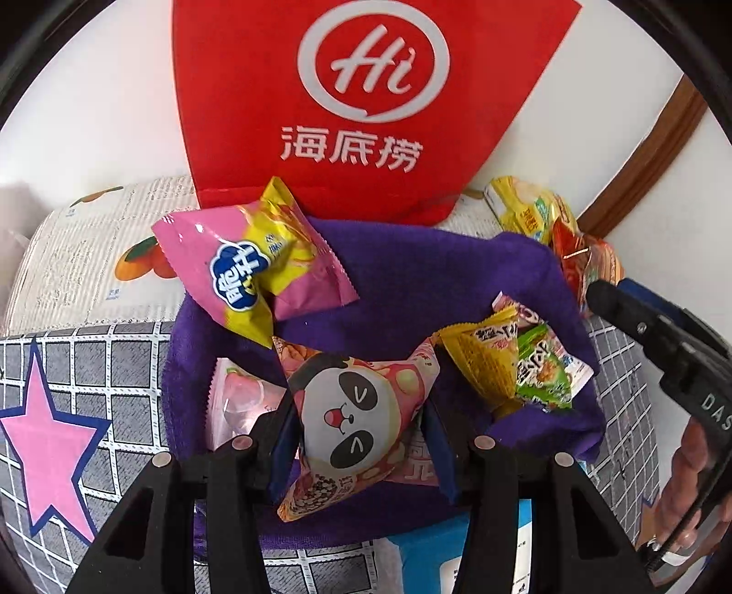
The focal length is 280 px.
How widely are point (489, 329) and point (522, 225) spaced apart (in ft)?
0.61

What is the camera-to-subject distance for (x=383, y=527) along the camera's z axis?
0.391 feet

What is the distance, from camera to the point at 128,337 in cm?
15.3

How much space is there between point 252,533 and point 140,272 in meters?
0.23

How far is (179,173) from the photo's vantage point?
23.6cm

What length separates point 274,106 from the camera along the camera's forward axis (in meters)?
0.12

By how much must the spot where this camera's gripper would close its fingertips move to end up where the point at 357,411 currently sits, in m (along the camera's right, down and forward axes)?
(-0.001, -0.004, -0.042)

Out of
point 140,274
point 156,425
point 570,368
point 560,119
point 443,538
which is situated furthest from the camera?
point 560,119

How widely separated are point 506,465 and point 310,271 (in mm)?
141

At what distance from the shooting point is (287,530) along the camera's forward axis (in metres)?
0.11

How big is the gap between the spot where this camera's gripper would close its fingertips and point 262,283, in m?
0.08

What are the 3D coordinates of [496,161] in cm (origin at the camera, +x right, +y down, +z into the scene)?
(19.1, -22.0, 32.0)

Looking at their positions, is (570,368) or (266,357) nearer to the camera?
(266,357)

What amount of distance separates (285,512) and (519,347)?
0.20m

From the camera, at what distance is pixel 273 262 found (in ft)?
0.47

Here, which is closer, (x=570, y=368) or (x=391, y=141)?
(x=391, y=141)

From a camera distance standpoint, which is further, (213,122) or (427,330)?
(427,330)

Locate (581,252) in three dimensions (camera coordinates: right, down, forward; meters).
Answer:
(0.256, -0.075, 0.247)

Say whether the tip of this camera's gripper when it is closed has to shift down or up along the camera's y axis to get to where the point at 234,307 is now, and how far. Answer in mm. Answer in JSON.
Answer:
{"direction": "up", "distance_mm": 40}

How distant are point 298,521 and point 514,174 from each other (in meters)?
0.48

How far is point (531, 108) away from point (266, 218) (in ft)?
1.18

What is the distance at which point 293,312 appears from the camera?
0.18 m

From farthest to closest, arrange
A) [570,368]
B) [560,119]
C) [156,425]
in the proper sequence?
[560,119] → [570,368] → [156,425]

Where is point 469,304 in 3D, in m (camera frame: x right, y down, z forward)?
(0.096, -0.011, 0.236)

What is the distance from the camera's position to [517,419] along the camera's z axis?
20.0 cm

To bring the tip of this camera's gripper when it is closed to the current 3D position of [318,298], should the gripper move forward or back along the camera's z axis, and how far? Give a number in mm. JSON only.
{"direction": "forward", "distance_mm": 53}

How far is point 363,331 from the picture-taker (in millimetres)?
202
